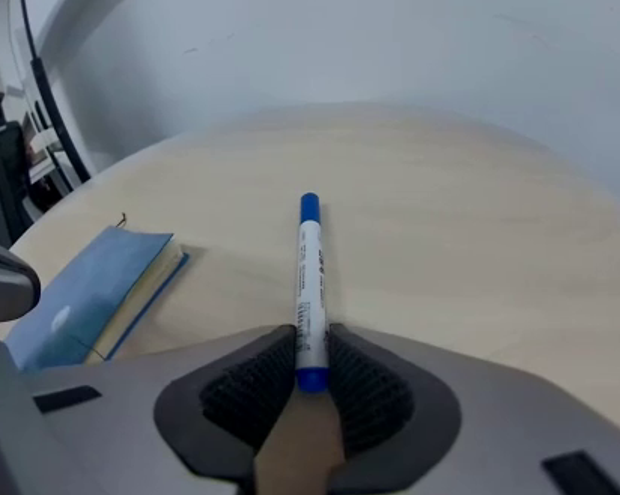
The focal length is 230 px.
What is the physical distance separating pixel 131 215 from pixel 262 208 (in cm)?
18.5

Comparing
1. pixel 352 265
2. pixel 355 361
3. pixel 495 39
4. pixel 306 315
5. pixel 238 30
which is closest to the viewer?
pixel 355 361

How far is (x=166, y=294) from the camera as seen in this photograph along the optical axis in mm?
153

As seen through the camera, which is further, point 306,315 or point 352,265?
point 352,265

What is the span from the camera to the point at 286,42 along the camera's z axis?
46.8 centimetres

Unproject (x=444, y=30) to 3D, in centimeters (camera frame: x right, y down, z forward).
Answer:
(31.7, -48.4, 33.0)

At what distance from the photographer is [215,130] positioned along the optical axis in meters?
0.500

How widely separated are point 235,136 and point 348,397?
479mm

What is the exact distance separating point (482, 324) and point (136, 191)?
1.430ft

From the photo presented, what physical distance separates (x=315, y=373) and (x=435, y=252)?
11.2 cm

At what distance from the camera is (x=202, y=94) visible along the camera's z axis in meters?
0.659

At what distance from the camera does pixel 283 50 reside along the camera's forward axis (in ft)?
1.591

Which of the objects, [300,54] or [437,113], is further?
[300,54]

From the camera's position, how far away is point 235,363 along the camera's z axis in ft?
0.237

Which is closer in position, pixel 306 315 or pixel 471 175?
pixel 306 315

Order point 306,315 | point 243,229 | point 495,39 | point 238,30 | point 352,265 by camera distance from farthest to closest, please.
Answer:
point 238,30 > point 495,39 > point 243,229 > point 352,265 > point 306,315

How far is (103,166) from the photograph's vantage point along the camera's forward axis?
1278 mm

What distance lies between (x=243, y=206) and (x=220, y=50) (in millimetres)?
686

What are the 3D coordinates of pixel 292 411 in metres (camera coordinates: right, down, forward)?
(-0.008, 0.077, 0.097)

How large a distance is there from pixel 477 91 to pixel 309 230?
0.597 metres

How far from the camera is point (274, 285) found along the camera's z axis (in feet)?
0.493

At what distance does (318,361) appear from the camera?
11.0cm

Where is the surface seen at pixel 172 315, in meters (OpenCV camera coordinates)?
(-0.092, 0.048, 0.140)
